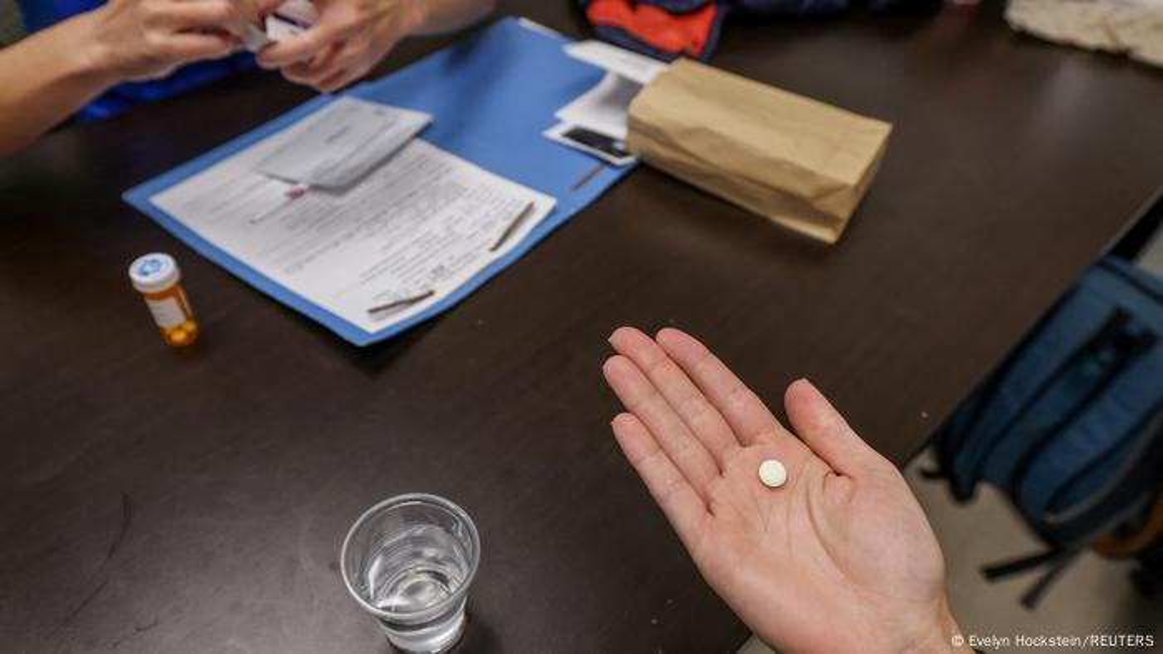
Measured from the camera, the printed form paper at pixel column 361, row 226 is 27 inches away.
The real-world length of the printed form paper at pixel column 361, row 226 comes to approximately 11 inches.
